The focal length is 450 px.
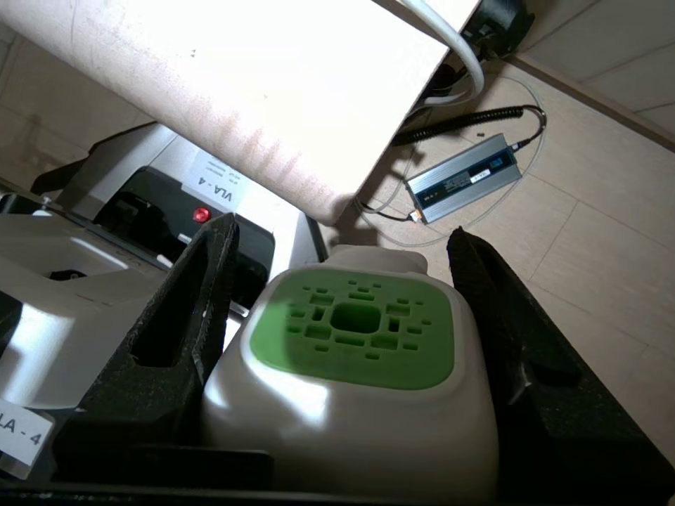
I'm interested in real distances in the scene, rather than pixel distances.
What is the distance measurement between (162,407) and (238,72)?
0.673 ft

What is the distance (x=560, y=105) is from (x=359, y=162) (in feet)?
2.792

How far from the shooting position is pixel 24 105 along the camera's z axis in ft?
2.947

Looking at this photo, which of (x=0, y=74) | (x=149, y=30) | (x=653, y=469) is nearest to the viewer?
(x=653, y=469)

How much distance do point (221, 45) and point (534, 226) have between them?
86.6 centimetres

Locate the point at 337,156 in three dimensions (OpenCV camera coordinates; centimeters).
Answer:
(-0.1, -5.2, 24.3)

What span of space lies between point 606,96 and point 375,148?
82.4cm

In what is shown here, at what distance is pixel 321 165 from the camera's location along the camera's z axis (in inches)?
9.61

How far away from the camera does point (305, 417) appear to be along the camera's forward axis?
2.84 inches

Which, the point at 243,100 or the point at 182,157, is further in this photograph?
the point at 182,157

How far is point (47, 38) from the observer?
9.46 inches

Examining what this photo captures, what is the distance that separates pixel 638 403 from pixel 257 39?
44.05 inches

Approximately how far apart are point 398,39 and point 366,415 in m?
0.211

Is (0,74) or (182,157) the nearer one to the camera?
(182,157)

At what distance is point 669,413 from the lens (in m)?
1.006

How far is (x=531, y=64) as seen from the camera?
0.902 meters

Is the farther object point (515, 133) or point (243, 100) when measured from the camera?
point (515, 133)

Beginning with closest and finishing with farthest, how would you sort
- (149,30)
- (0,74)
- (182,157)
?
(149,30), (182,157), (0,74)

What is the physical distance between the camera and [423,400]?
0.076 m

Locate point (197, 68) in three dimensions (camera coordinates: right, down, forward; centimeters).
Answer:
(-7.4, -9.8, 23.5)

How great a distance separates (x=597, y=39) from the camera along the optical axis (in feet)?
2.366

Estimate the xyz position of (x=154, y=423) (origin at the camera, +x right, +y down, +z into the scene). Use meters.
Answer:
(-0.028, 0.026, 0.068)

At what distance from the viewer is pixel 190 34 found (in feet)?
0.762
